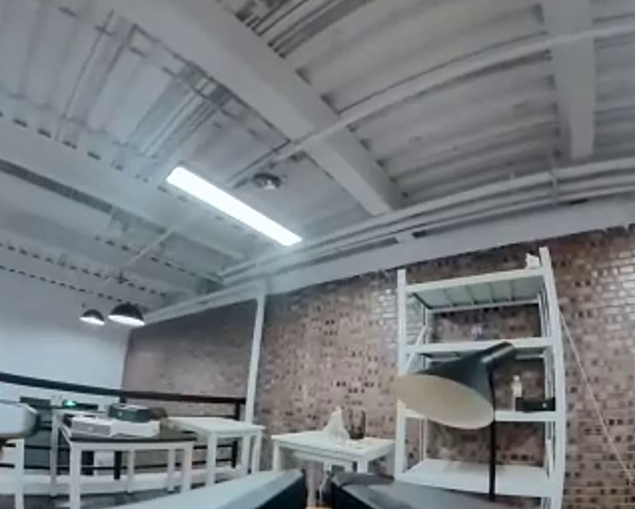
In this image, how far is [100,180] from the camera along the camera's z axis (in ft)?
8.02

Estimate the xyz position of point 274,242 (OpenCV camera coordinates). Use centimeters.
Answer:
(-54.3, -16.0, 386.1)

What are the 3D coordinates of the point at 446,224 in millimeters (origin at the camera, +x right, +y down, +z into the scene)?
(1090, -282, 2506)

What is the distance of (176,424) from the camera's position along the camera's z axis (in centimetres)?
222.8

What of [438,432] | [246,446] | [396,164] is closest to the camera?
[438,432]

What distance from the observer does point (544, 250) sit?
1.58 metres

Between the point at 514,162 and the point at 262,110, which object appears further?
the point at 514,162

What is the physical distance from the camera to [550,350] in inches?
68.51

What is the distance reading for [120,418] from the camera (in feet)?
4.69

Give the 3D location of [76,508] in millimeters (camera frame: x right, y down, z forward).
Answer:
(-1282, 1231, 945)

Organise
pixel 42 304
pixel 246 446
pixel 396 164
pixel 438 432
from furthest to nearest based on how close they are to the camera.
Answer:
pixel 42 304 > pixel 246 446 > pixel 396 164 > pixel 438 432

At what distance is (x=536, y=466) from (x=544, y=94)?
2.51 m

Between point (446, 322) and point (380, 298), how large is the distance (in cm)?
71.3

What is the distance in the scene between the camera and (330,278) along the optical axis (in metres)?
3.37

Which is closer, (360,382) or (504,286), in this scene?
(504,286)

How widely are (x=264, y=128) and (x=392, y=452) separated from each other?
2674mm

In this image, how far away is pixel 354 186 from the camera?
2297 millimetres

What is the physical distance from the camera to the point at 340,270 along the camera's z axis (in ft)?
10.89

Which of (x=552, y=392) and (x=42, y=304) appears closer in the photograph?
(x=552, y=392)

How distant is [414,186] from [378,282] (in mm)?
976

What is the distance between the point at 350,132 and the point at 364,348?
188.4 cm

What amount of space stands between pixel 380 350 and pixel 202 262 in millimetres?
2643

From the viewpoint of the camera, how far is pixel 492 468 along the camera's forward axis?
38.8cm
